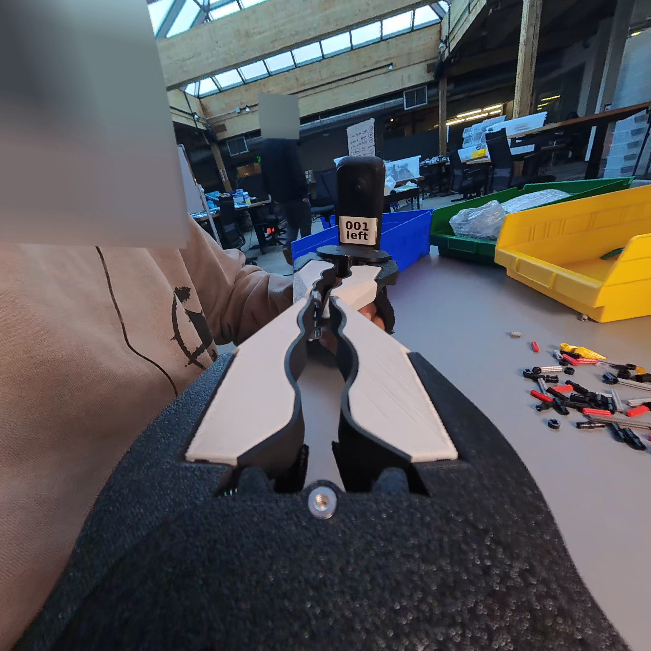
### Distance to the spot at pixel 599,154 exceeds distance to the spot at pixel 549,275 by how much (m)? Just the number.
2.112

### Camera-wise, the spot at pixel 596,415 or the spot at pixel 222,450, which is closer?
spot at pixel 222,450

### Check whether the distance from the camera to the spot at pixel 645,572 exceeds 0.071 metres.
Yes.

